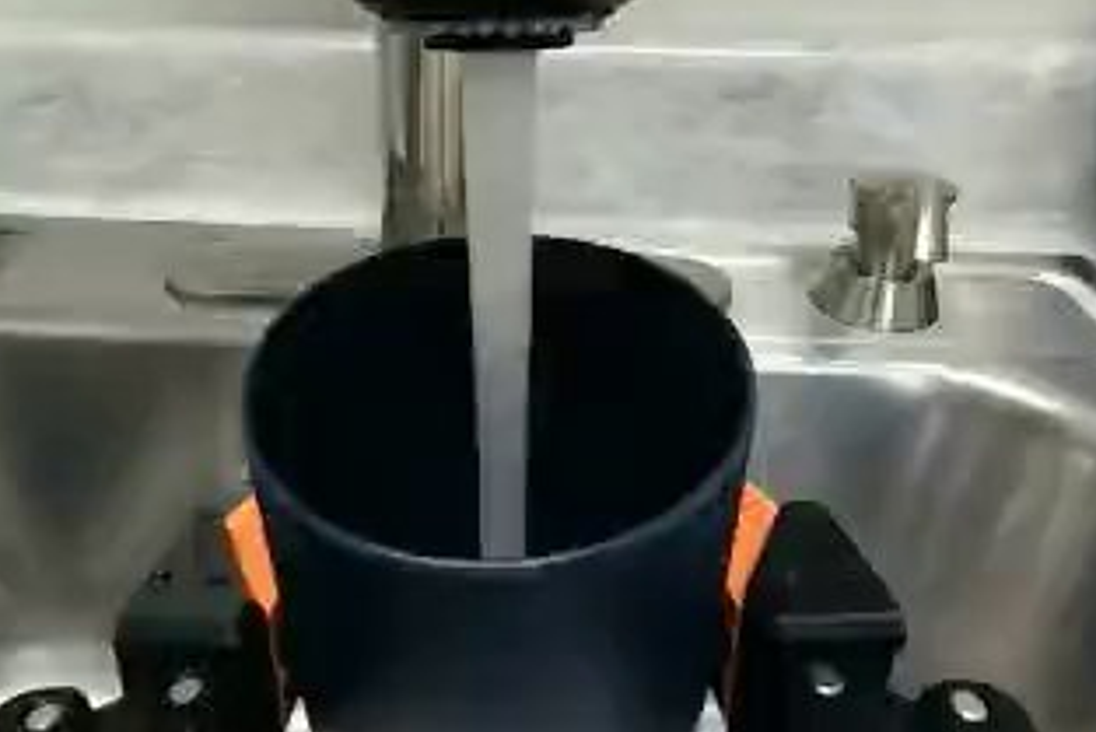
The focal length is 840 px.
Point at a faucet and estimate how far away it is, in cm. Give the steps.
Pixel: (873, 288)
Endpoints: (869, 326), (896, 174)
Span in the image = √((896 − 869)² + (326 − 174)²) = 154 px
True span ≈ 6.5 cm
Distance = focal length × true span / span in the image = 840 × 6.5 / 154 = 35.5 cm
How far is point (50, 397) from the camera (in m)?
0.381
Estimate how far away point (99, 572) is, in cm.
42.0
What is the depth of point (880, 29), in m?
0.418
